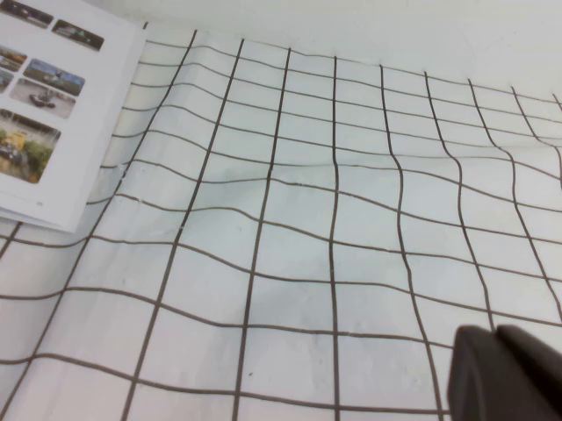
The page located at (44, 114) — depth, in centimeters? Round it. The depth is 36 centimeters.
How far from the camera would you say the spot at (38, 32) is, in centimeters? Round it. Roughly 43 centimeters.
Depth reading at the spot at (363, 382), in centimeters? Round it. The camera is 27 centimeters from the spot at (363, 382).
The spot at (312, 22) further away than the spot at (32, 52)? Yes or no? Yes
